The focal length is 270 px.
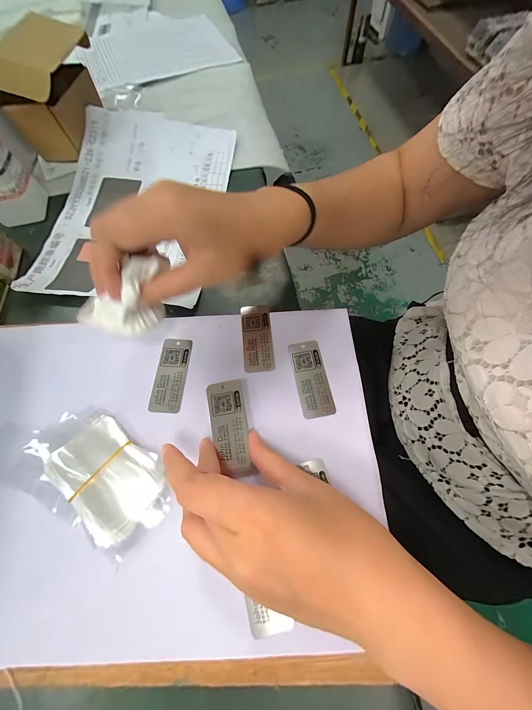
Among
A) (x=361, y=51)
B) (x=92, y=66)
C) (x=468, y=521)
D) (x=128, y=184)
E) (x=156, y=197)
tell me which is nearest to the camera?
(x=156, y=197)

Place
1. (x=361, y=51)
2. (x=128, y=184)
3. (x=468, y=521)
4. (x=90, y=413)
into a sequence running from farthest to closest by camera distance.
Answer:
1. (x=361, y=51)
2. (x=128, y=184)
3. (x=468, y=521)
4. (x=90, y=413)

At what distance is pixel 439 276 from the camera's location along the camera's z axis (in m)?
1.13

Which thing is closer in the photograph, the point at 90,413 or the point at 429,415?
the point at 90,413

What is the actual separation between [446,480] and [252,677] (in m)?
0.25

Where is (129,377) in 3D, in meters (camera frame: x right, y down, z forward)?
(-0.125, 0.021, 0.246)

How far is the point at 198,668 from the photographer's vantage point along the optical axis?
0.17 meters

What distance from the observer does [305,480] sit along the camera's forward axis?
0.17m

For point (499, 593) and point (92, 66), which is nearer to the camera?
point (499, 593)

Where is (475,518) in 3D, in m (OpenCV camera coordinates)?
(0.222, 0.174, 0.287)

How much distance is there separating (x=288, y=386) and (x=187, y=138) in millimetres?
378

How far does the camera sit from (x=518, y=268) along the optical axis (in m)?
0.17

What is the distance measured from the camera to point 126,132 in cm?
36.9

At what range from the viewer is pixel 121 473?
20.4 centimetres

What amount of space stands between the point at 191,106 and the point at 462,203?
0.42 meters

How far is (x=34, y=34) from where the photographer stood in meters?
0.33

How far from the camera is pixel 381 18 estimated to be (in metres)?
1.68

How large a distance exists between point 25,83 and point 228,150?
0.22m

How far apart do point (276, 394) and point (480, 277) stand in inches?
6.82

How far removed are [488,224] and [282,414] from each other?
0.20m

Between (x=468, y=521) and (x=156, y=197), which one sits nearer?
(x=156, y=197)

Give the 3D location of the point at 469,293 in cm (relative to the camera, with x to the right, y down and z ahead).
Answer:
(15.0, -4.5, 19.8)

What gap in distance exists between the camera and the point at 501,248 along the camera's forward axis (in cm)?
17.9
